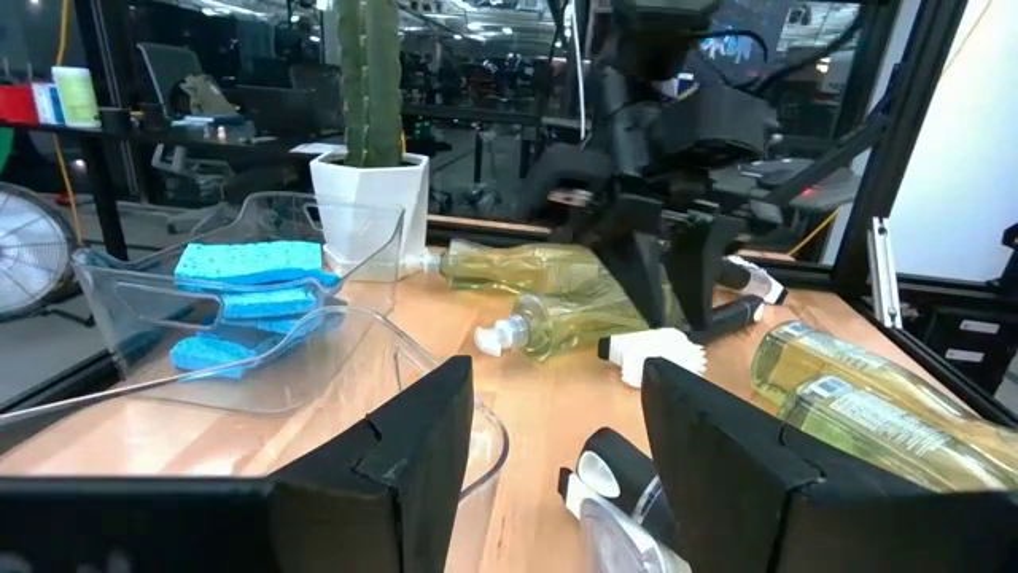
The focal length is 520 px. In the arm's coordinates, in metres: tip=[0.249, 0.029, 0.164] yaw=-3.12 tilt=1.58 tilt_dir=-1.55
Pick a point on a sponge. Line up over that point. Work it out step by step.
Sponge: pixel (277, 261)
Where the gripper would land: below the image
Error right in the image ≈ -0.193 m
Error up in the image ≈ 0.297 m
Image right, in the arm's axes = (cos(yaw), sin(yaw)) = (cos(-3.12), sin(-3.12)) = (-1.000, -0.022)
Image up, in the arm's axes = (-sin(yaw), cos(yaw)) = (0.022, -1.000)
Move = error right * image right + error up * image up = -0.193 * (-1.000, -0.022) + 0.297 * (0.022, -1.000) = (0.200, -0.293) m
Goal = tip + move = (0.249, 0.029) + (0.200, -0.293) = (0.449, -0.264) m
Distance to move = sqrt(0.200^2 + (-0.293)^2) = 0.355 m
Already lined up (within 0.02 m)? 0.355 >= 0.02, so no
